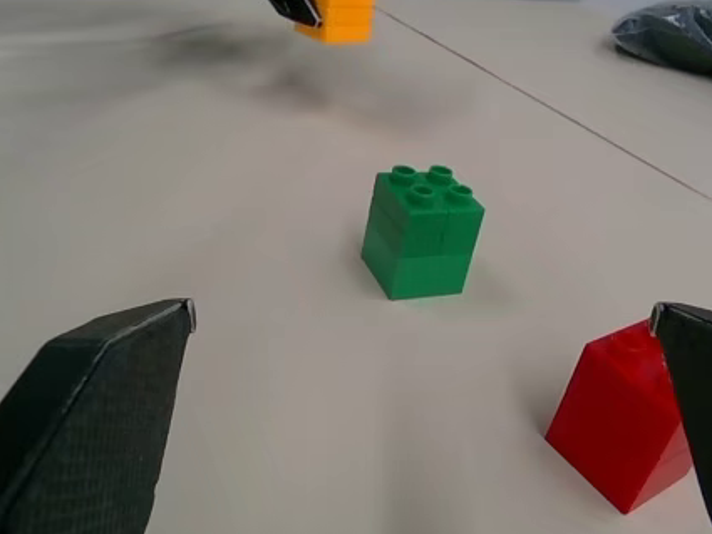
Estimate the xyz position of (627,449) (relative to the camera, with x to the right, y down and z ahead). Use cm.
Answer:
(7.0, 4.7, 16.6)

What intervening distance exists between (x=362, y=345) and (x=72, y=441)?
0.15 meters

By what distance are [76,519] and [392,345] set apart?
15.5 cm

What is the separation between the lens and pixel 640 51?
0.65 m

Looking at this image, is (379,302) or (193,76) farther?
(193,76)

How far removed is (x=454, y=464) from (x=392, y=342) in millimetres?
51

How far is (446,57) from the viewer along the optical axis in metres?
0.54

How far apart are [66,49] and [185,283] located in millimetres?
252

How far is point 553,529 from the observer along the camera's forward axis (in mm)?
161

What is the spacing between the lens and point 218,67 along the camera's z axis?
41.6 centimetres

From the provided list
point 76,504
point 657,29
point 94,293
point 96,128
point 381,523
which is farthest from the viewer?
point 657,29

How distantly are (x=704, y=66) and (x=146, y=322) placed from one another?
0.70m

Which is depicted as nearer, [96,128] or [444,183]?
[444,183]

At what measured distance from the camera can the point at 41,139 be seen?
0.30 metres

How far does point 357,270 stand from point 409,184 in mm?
38

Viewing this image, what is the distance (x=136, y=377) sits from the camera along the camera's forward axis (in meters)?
0.08

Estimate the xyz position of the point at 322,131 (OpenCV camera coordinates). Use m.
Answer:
(-0.017, -0.073, 0.355)

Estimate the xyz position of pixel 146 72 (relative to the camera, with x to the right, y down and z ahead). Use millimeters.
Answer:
(-120, -112, 386)

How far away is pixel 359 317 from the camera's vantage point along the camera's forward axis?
8.82 inches

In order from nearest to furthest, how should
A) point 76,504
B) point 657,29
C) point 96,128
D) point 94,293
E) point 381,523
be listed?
1. point 76,504
2. point 381,523
3. point 94,293
4. point 96,128
5. point 657,29

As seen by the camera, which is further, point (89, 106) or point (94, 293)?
point (89, 106)

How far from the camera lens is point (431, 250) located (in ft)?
0.76

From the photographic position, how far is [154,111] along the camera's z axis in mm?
343
